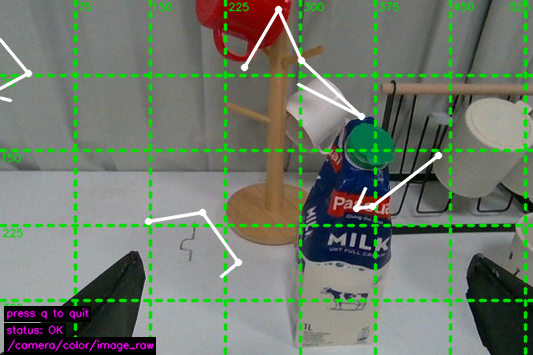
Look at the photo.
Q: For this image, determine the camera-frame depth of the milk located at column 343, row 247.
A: About 294 millimeters
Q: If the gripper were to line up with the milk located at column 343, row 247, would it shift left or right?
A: Right
